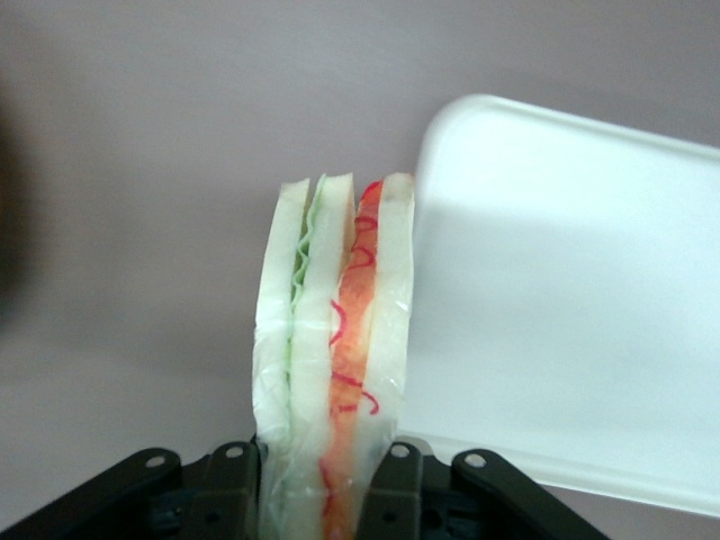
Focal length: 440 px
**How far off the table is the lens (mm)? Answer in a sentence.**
It's 290 millimetres up.

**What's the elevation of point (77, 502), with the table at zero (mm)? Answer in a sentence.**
Its height is 222 millimetres.

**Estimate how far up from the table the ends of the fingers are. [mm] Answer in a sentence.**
The tips are 151 millimetres up.

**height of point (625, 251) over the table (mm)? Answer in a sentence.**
It's 0 millimetres up.

